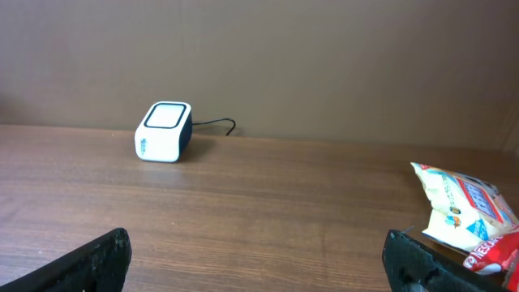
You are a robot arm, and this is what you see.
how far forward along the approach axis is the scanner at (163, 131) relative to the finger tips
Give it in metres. Roughly 0.391 m
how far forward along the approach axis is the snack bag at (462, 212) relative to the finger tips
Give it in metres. Roughly 0.200 m
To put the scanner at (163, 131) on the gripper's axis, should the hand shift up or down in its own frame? Down
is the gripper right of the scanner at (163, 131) Yes
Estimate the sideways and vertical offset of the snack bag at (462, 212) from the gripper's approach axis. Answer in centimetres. Right by 26.4 cm, down by 14.7 cm
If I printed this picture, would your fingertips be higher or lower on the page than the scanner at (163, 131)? Lower
